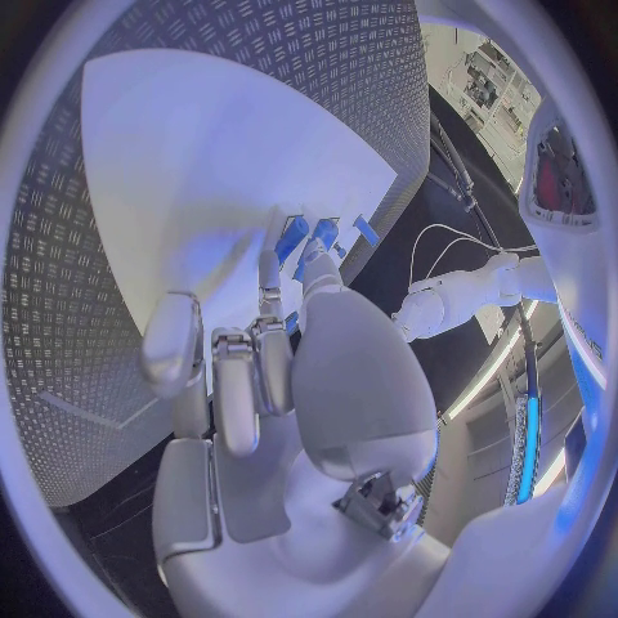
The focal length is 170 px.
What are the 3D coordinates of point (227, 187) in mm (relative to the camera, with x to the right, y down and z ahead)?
(-42, -54, 83)

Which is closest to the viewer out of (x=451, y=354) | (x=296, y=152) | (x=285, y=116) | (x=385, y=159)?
(x=285, y=116)

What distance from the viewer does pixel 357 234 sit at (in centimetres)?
33.4

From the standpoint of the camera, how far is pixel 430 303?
12.67 inches

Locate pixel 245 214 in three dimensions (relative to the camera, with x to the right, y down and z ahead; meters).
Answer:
(-0.038, -0.050, 0.106)

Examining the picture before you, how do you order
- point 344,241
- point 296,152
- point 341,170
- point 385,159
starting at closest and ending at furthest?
point 296,152
point 341,170
point 385,159
point 344,241

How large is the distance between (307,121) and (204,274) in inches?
4.29

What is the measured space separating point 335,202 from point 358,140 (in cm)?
6.0

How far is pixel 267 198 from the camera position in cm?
11.1

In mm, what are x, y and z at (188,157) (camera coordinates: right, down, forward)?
(-51, -54, 57)

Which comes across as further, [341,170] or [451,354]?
[451,354]

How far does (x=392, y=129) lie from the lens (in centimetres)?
14.8

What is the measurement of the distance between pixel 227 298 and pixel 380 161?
0.229 metres

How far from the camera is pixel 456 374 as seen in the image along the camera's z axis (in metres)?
0.818

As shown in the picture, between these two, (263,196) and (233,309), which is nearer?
(263,196)

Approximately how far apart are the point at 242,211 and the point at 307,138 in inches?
2.32

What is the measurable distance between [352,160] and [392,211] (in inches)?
14.89

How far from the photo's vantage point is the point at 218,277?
0.415ft

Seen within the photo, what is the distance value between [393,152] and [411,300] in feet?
0.830

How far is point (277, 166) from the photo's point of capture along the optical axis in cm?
9.7

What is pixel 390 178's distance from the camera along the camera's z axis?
252mm

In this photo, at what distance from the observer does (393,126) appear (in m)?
0.146
